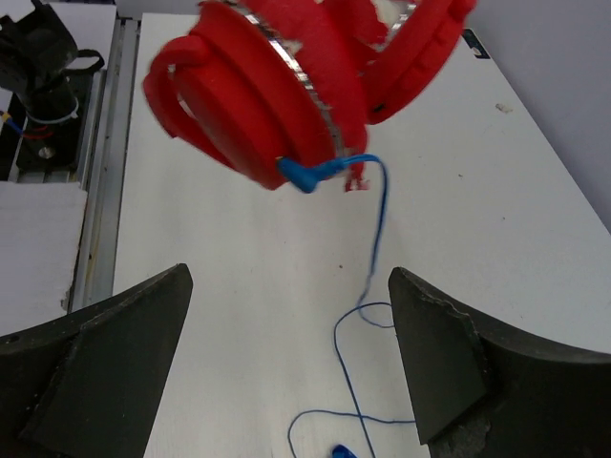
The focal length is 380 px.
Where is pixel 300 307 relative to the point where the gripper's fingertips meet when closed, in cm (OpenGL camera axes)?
(0.0, -6.8, -28.3)

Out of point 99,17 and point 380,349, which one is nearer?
point 380,349

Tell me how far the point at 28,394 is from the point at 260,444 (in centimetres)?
34.0

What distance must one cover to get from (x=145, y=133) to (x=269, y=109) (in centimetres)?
48.7

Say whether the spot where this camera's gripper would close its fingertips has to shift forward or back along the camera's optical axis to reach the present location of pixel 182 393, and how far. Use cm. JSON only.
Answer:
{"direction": "forward", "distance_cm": 21.8}

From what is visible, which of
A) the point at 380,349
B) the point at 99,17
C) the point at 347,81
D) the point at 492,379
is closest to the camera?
the point at 492,379

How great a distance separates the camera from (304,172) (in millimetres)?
130

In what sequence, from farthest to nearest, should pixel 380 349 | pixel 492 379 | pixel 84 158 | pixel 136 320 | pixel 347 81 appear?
pixel 84 158 → pixel 380 349 → pixel 347 81 → pixel 136 320 → pixel 492 379

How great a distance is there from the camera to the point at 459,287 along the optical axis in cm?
47.5

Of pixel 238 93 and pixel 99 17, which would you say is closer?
pixel 238 93

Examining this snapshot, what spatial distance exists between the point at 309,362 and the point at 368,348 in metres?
0.068

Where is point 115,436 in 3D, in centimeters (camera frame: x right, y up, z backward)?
(-4.7, -5.0, -9.1)

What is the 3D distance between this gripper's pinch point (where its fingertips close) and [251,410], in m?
0.274

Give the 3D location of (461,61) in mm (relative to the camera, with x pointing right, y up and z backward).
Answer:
(320, 356, -760)

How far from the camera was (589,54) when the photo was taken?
58.8cm

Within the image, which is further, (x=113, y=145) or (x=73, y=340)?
(x=113, y=145)

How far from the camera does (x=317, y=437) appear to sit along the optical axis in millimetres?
363

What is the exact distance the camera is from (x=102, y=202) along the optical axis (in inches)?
18.72

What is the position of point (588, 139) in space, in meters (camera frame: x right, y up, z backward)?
(0.458, 0.154, -0.598)

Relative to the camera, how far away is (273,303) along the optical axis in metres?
0.431

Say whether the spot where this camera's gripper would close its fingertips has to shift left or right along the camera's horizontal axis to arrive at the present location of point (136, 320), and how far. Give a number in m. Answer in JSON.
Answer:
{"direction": "left", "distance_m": 0.040}

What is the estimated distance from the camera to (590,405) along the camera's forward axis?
5.4 centimetres

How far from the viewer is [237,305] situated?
0.423 metres

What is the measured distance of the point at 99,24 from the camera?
0.658 m

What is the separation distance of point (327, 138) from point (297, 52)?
2.9cm

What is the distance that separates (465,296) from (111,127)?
550 mm

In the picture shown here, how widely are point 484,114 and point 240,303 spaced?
1.836 feet
